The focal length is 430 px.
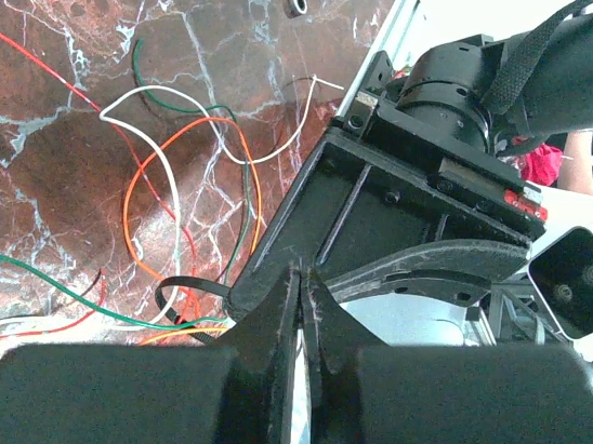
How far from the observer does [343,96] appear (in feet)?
1.50

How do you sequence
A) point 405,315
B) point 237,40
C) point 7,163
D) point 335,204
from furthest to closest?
point 405,315
point 237,40
point 7,163
point 335,204

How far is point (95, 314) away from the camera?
0.23 metres

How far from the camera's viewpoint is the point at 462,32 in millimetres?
693

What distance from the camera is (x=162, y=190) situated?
26.8 cm

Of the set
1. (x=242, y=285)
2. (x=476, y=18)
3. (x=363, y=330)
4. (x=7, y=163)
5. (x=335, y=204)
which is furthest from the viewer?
(x=476, y=18)

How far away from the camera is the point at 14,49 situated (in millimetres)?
203

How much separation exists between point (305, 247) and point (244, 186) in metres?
0.17

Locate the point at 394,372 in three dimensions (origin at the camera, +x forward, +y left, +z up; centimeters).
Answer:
(3.3, -0.8, -1.2)

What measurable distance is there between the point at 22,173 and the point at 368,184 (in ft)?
0.54

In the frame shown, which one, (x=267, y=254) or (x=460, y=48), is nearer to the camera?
(x=267, y=254)

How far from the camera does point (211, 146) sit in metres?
0.30

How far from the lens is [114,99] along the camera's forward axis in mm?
243

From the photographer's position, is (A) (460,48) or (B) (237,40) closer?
(A) (460,48)

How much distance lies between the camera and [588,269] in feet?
0.60

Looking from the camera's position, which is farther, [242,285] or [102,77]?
[102,77]

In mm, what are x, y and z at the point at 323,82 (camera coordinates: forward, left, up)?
(424, -27, 140)

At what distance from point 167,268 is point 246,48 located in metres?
0.19

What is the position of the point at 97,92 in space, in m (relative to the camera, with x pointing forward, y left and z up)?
(0.236, 0.111, 0.073)

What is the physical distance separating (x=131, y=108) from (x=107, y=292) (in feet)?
0.36

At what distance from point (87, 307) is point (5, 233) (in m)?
0.06

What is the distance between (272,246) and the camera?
0.541ft

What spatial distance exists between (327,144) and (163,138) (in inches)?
5.41
